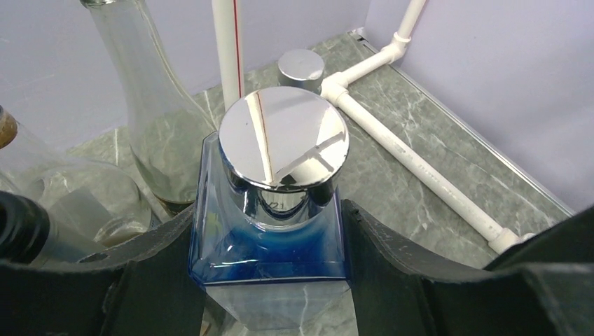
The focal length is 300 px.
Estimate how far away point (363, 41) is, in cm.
65.0
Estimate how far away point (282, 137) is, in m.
0.093
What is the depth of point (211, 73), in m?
0.500
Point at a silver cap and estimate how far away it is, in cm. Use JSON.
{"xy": [300, 62], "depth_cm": 21.0}
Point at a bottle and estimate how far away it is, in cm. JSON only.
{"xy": [267, 246], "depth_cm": 10.6}
